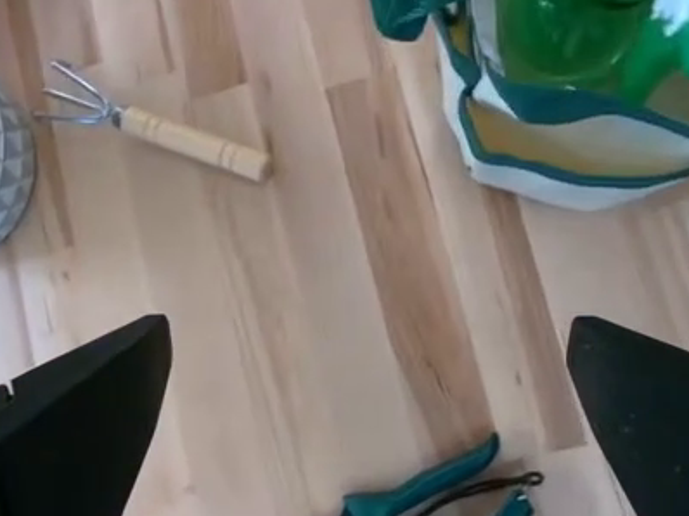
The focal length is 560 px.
Seen from the hand camera, aiming at the green spray bottle calls for a shift up.
Horizontally, the green spray bottle is offset from the gripper to the right.
Measured from the camera, the bag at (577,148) is 20.4 cm away.
